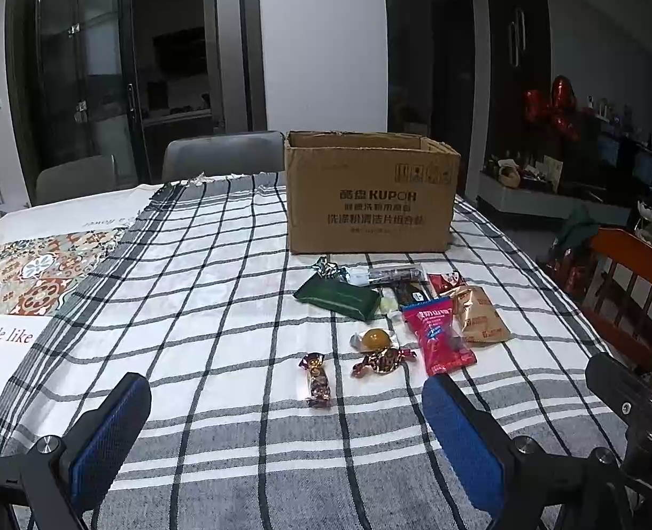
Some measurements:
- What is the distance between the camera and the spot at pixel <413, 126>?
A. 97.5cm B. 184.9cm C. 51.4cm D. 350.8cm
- D. 350.8cm
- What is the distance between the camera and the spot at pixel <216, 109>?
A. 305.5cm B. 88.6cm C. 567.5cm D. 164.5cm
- D. 164.5cm
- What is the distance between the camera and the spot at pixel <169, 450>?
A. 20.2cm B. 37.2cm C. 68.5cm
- A. 20.2cm
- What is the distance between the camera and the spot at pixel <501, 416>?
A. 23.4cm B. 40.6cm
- A. 23.4cm
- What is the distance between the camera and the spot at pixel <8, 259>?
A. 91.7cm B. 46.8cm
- B. 46.8cm
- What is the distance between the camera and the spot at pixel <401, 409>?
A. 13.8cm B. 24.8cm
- B. 24.8cm
